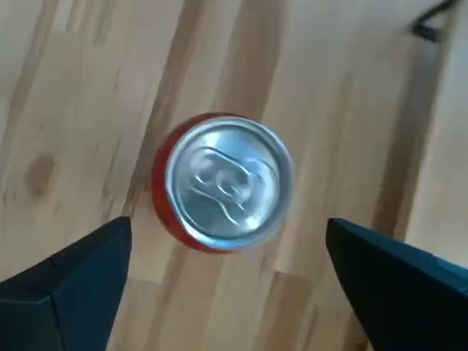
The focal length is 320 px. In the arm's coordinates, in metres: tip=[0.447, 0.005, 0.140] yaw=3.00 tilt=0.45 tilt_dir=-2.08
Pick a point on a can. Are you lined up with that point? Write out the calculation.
Can: pixel (223, 169)
Spot straight below the gripper: (224, 225)
Error right in the image ≈ 0.000 m
Error up in the image ≈ 0.023 m
Image right, in the arm's axes = (cos(yaw), sin(yaw)) = (cos(3.00), sin(3.00)) = (-0.990, 0.141)
Image up, in the arm's axes = (-sin(yaw), cos(yaw)) = (-0.141, -0.990)
Move = error right × image right + error up × image up = 0.000 × (-0.990, 0.141) + 0.023 × (-0.141, -0.990) = (-0.003, -0.023) m
New position = tip + move = (0.447, 0.005) + (-0.003, -0.023) = (0.444, -0.018) m
Length of the move = √((-0.003)² + (-0.023)²) = 0.023 m
Lined up (within 0.02 m)? 0.023 ≥ 0.02, so no
